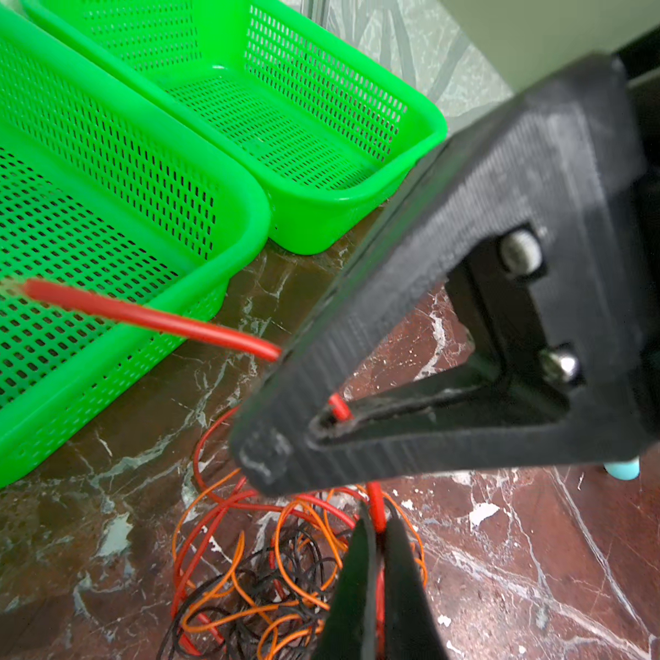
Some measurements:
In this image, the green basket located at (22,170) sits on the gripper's left.
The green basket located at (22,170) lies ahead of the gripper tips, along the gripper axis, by 294 mm.
